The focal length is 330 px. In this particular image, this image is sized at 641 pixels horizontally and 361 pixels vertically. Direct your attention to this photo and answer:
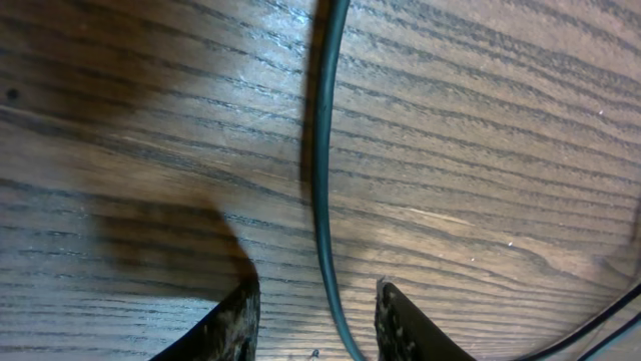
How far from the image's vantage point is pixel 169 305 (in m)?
0.088

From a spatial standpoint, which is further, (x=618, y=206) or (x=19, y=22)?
(x=618, y=206)

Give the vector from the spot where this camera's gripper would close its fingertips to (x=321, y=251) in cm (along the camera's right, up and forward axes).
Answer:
(0.1, 1.3, 0.1)

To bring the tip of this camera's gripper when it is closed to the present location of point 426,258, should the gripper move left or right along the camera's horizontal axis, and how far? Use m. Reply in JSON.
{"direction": "right", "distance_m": 0.039}

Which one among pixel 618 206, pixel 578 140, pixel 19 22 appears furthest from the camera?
pixel 618 206

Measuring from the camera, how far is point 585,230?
0.501ft

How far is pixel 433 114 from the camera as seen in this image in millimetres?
91

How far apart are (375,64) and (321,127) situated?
20mm

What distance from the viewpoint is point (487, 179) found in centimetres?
11.1

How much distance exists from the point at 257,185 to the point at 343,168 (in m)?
0.023

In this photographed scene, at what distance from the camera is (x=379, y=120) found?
0.280ft

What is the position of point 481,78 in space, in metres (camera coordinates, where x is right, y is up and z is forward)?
(0.045, 0.029, 0.091)

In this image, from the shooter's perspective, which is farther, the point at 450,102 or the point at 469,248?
the point at 469,248

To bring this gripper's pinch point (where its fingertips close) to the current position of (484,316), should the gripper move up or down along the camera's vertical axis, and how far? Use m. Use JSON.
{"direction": "down", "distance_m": 0.031}

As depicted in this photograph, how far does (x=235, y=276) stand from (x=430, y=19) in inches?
3.30

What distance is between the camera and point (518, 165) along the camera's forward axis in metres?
0.114

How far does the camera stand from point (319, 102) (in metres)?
0.076

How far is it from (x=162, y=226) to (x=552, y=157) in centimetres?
13.1

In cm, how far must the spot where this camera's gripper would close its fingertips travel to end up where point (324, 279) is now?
0.8

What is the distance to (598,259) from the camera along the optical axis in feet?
0.565

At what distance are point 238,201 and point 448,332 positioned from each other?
122mm

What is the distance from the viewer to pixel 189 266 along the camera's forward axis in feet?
0.278

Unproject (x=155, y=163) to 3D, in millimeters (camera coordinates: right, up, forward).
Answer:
(-36, 4, 70)

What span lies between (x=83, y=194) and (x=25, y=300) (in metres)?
0.030

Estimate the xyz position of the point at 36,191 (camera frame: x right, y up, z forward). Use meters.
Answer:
(-0.057, -0.002, 0.064)

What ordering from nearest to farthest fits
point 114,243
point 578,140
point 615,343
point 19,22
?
point 19,22 < point 114,243 < point 578,140 < point 615,343

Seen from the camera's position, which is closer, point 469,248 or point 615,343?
point 469,248
